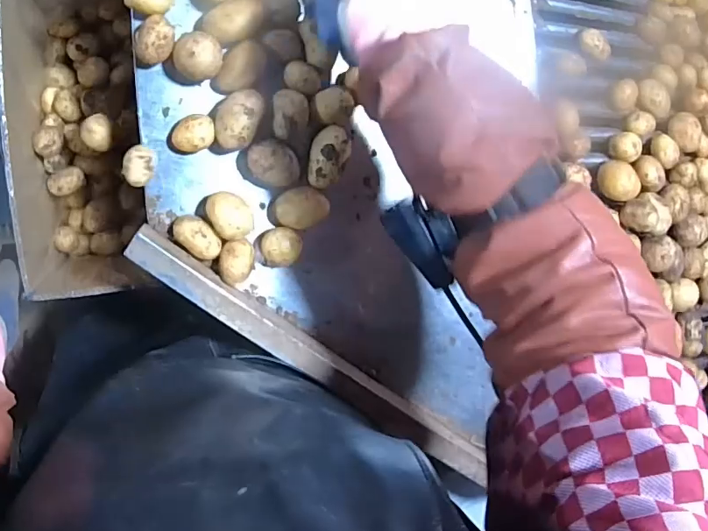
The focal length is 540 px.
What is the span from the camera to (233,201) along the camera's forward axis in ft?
1.615

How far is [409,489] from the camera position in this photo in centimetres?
21.4

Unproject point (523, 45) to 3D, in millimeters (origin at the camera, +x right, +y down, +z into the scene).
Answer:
(207, -253, 573)

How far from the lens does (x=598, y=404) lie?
0.818ft

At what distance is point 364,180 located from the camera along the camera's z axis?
550 mm

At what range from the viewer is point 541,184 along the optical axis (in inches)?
12.76

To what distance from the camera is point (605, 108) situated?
624mm

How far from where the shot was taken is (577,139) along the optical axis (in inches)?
22.83

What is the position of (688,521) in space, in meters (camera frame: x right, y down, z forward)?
(0.138, 0.098, 0.166)

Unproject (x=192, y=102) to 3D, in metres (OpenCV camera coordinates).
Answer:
(-0.153, -0.160, 0.490)

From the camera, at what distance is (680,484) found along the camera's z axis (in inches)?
7.47

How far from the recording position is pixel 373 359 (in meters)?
0.589
